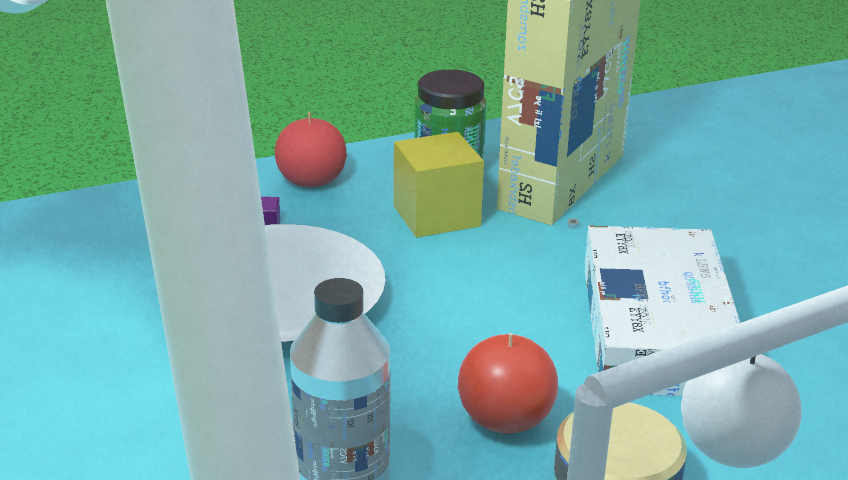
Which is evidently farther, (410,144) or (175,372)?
(410,144)

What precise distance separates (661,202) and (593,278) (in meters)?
0.207

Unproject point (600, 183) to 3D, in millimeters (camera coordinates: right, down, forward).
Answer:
(169, -54, 1190)

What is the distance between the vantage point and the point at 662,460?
31.33 inches

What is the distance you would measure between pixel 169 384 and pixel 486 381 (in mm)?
242

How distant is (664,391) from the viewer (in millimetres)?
907

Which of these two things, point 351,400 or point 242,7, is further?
point 242,7

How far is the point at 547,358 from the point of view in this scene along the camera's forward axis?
855mm

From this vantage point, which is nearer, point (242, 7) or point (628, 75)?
point (628, 75)

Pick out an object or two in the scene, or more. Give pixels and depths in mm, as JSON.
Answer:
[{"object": "ball", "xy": [742, 412], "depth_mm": 433}, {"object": "can", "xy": [632, 446], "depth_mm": 807}]

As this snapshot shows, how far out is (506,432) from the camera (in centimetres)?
85.4

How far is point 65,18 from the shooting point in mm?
3642

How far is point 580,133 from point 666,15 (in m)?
2.757

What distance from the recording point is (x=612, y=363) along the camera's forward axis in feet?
2.940

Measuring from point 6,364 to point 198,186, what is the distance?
0.571m

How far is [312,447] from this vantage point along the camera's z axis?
2.577ft

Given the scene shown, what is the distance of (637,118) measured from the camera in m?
1.316

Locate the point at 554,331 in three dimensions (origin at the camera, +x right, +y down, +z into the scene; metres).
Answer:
(0.103, 0.072, 0.978)
